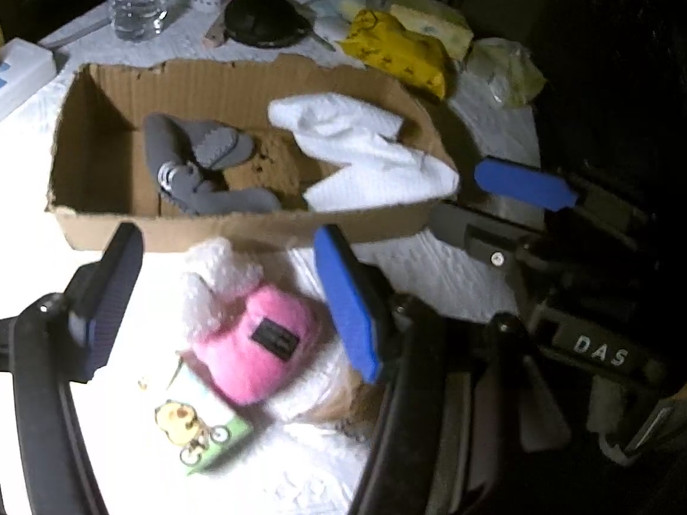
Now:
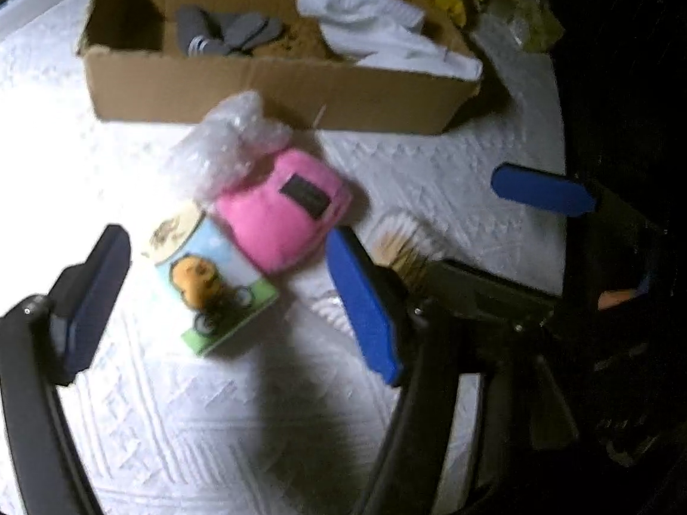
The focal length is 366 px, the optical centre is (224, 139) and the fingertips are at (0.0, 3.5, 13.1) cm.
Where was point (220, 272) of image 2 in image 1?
[198, 415]
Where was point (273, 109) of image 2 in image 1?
[244, 245]
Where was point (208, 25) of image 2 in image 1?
[177, 143]
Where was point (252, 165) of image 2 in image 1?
[224, 315]
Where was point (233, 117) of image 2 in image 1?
[203, 271]
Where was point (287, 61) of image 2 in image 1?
[257, 213]
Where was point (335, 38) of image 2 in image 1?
[309, 146]
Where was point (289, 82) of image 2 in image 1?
[259, 227]
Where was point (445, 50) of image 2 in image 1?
[422, 155]
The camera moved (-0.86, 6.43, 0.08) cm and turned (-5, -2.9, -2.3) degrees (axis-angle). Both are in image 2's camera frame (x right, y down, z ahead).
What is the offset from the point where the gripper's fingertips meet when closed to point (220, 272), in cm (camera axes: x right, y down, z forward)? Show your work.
Match in image 1: (198, 415)
Lens distortion: too large to triangulate
Depth ≈ 15.5 cm
Right of the camera ≈ -0.2 cm
Down from the camera ≈ 5.9 cm
From the fingertips = (right, down, depth) - fingertips = (-0.2, 5.9, 15.5) - (0.0, 3.5, 13.1) = (-0.2, 2.4, 2.4) cm
Would closing now pinch that exact spot? no
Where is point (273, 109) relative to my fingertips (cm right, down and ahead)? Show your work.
Match in image 1: (244, 245)
Lens distortion: small
Corrected for the turn = (244, 245) rotated by (5, 2.9, 2.3) degrees = (258, 213)
Disparity in y = 213 - 109 = 104 px
Pixels from centre = 213 - 139 = 74 px
Depth = (focal length * move down - pixels from centre * move ahead) / disparity = (366 * 6.43 - 74 * 0.08) / 104 = (2353.38 - 5.92) / 104 = 2347.46 / 104 = 22.6 cm
Right of the camera = (x - centre x) * depth / focal length = (273 - 224) * 22.6 / 366 = 3.0 cm
Down from the camera = (y - centre y) * depth / focal length = (109 - 139) * 22.6 / 366 = -1.9 cm
From the fingertips = (right, down, depth) - fingertips = (3.0, -1.9, 22.6) - (0.0, 3.5, 13.1) = (3.0, -5.4, 9.5) cm
Would closing now pinch that exact spot? no
